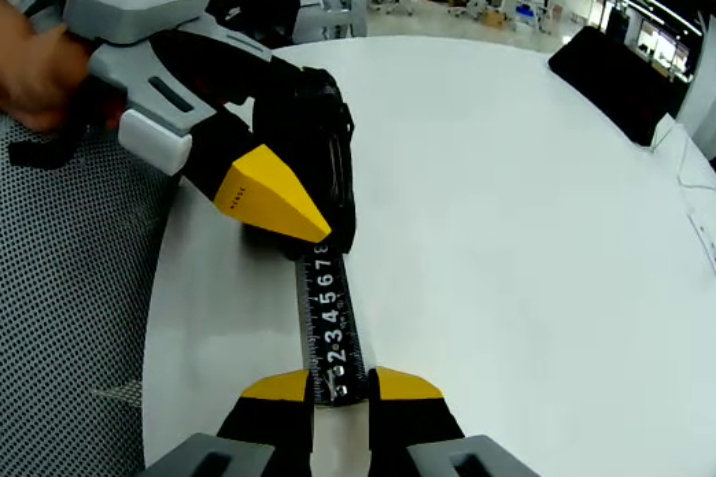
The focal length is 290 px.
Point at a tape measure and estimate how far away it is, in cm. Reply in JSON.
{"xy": [331, 337], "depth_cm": 11.3}
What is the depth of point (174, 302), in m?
0.153
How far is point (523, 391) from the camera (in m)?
0.110
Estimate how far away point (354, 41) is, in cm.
40.7
